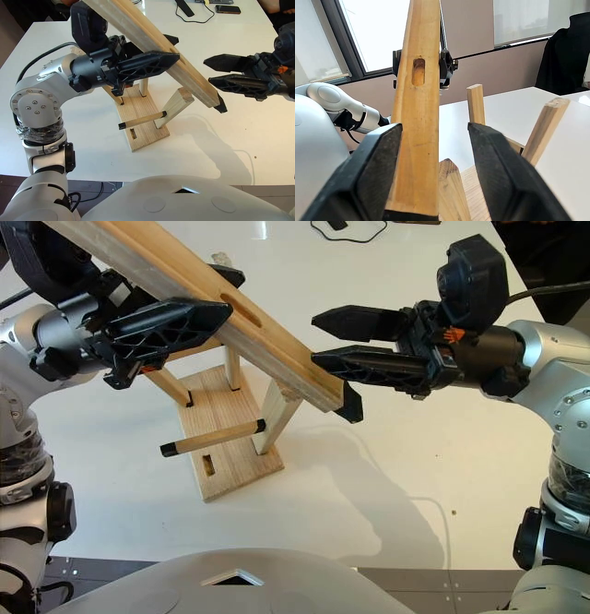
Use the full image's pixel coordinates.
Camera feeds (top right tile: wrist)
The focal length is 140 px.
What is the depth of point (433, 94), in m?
0.13
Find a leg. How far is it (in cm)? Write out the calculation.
Location: (416, 115)
Edge pixels: (393, 110), (439, 110)
Size in the image = 439 − 393 = 46 px
Physical size ≈ 4.0 cm
Depth = focal length × physical size / size in the image = 140 × 4.0 / 46 = 12.2 cm
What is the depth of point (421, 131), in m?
0.11
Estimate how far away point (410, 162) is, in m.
0.10
